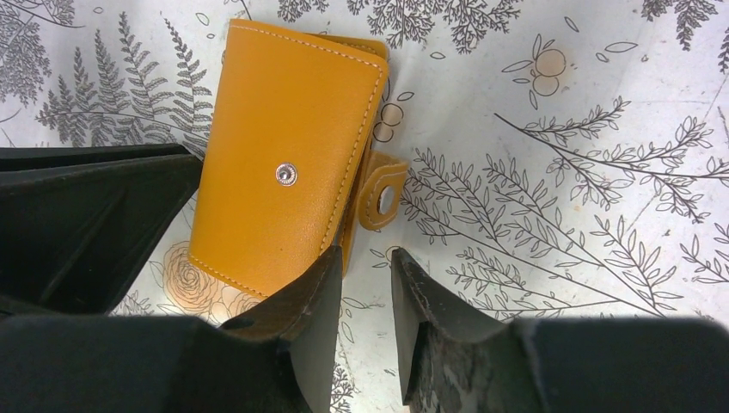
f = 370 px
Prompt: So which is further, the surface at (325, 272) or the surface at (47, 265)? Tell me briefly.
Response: The surface at (47, 265) is deeper.

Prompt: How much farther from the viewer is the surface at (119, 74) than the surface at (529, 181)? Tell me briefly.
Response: Looks like 2.1 in.

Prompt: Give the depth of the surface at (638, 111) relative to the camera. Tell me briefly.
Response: Approximately 5.0 in.

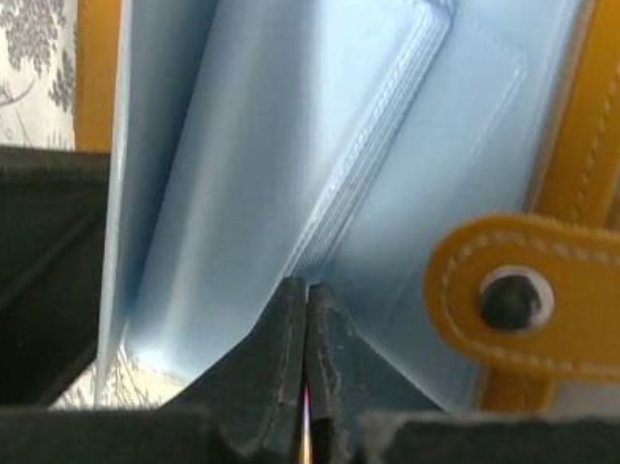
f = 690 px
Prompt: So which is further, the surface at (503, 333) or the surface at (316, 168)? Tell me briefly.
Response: The surface at (316, 168) is deeper.

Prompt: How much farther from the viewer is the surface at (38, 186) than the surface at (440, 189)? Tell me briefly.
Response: Looks like 0.9 in.

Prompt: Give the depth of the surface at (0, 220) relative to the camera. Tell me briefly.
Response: Approximately 5.8 in.

